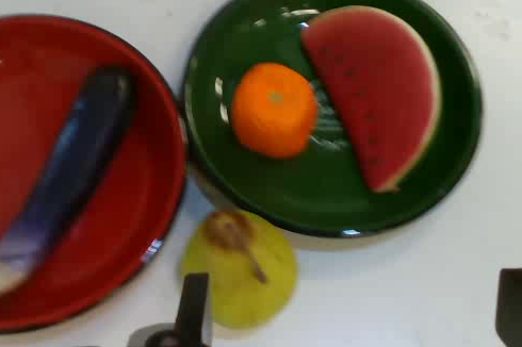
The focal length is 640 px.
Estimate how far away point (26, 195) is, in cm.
47.9
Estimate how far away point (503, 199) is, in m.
0.474
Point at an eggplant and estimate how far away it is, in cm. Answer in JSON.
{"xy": [102, 109], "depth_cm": 46.5}
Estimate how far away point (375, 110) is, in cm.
47.5
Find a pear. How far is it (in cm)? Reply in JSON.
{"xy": [247, 257], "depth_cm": 37.9}
